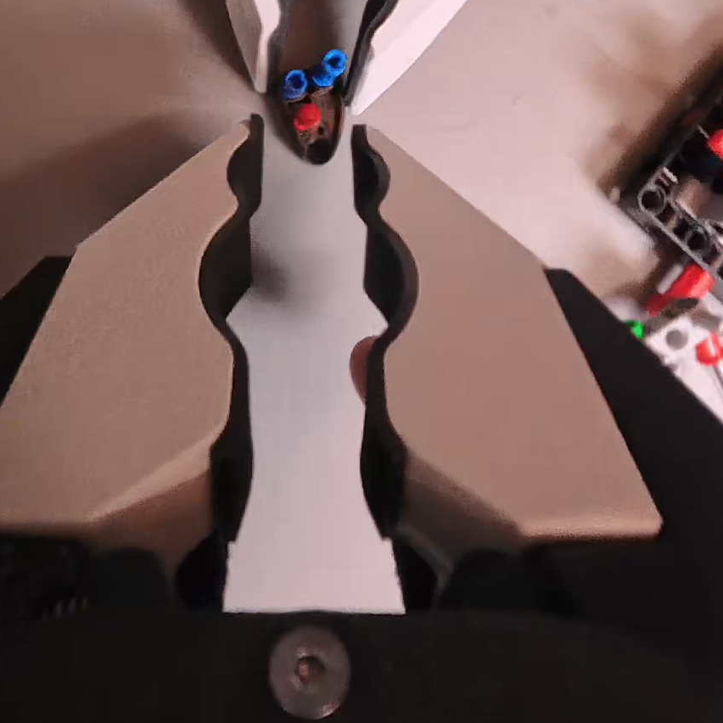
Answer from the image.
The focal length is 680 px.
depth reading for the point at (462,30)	15.9 cm
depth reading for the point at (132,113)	15.1 cm
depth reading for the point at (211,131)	15.5 cm
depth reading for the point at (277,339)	17.1 cm
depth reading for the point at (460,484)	7.2 cm
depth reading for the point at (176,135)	15.4 cm
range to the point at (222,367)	8.0 cm
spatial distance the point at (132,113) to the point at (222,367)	10.1 cm
